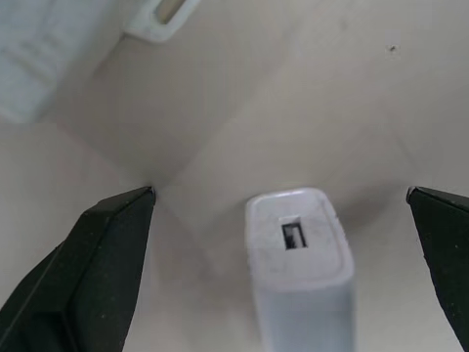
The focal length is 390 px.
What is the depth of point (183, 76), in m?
0.086
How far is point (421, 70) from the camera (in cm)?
9.0
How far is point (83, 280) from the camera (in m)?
0.063
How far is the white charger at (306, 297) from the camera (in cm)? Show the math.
Physical size: about 2.1 cm
Edge pixels: (255, 305), (354, 291)
Apparent size = sqrt((354 - 255)^2 + (305 - 291)^2) = 100 px
Depth = focal length * physical size / apparent size = 390 * 2.1 / 100 = 8.2 cm
